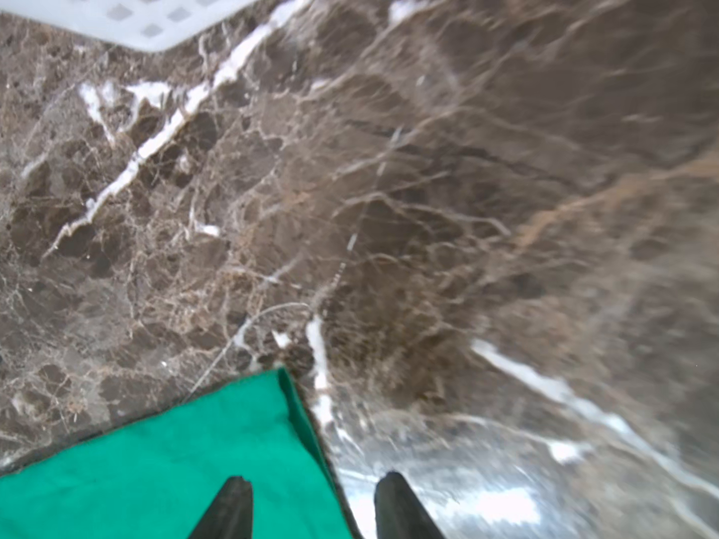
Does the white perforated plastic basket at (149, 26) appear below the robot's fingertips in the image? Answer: no
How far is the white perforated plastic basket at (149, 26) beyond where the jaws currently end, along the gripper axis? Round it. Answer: 7 centimetres
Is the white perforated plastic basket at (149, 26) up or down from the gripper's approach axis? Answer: up
